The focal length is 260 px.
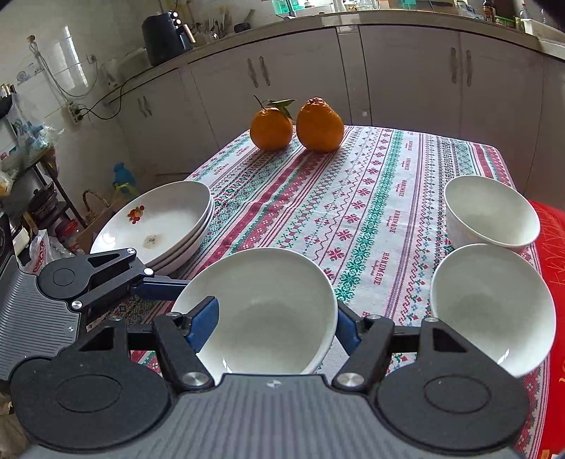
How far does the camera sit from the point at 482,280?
0.161m

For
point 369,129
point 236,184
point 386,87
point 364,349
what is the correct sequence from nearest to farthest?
point 364,349, point 236,184, point 369,129, point 386,87

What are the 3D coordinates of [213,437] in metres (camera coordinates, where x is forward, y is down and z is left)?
(0.039, 0.037, 0.011)

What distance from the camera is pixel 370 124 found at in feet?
3.131

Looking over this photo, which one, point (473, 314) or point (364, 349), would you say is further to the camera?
point (473, 314)

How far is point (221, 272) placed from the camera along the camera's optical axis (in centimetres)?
17.1

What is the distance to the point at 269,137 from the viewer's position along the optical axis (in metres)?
0.443

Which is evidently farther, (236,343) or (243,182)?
(243,182)

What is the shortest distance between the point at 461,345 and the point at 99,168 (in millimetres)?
1978

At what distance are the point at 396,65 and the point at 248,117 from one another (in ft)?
2.391

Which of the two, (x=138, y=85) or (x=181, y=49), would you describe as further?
(x=138, y=85)

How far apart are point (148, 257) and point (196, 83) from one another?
1.181 meters

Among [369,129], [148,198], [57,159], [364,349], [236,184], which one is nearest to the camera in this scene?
[364,349]

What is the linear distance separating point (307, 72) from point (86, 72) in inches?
60.52

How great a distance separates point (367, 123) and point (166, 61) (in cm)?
105.8

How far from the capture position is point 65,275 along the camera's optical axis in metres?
0.140

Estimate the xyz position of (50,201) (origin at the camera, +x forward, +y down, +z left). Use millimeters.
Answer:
(1087, -233, 1275)

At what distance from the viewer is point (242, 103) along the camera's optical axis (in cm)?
112.7

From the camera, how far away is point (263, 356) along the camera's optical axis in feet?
0.490

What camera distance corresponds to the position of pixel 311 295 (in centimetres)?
14.8

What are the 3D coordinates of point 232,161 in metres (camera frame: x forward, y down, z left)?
(0.481, -0.155, 0.078)

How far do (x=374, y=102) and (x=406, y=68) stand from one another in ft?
0.668

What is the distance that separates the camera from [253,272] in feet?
0.568
